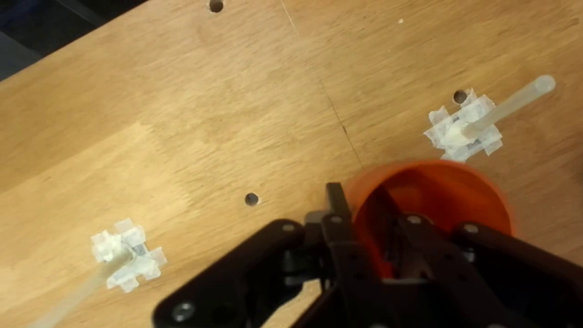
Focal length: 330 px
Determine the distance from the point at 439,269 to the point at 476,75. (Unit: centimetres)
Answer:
Around 17.7cm, point to point.
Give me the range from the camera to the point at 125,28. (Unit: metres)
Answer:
About 0.220m.
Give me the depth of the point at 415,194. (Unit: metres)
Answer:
The point at 415,194 sits about 0.220m away.
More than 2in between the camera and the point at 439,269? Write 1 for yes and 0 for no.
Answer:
1
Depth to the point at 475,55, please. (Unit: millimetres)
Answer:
Roughly 220mm from the viewpoint.
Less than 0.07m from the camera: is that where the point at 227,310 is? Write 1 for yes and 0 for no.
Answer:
0
